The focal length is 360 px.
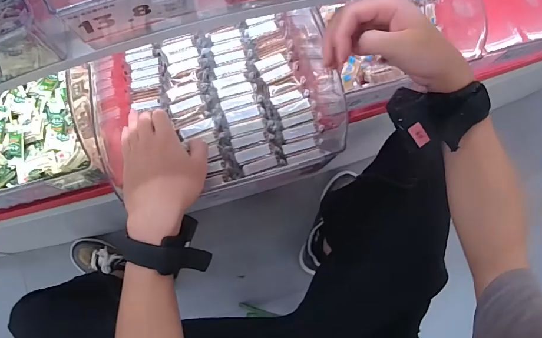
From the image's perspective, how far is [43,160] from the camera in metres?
0.410

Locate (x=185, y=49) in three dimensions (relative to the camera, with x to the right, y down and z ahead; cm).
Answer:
(-11.2, -15.3, 44.0)

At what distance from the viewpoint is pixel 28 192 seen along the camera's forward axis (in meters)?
0.374

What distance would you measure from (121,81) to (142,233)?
24.4 centimetres

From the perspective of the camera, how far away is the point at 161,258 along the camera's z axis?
1.002 ft

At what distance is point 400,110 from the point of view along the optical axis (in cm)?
29.6

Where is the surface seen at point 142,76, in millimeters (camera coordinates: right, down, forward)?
(-174, -121, 457)

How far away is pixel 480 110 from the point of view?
27.5cm

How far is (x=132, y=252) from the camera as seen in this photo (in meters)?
0.306

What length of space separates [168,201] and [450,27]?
0.489 metres

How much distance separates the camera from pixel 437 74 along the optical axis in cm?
26.6

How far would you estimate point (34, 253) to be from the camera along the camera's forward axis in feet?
2.518

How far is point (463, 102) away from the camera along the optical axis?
0.893 feet

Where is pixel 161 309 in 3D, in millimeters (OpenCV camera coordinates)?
(-97, 130, 301)
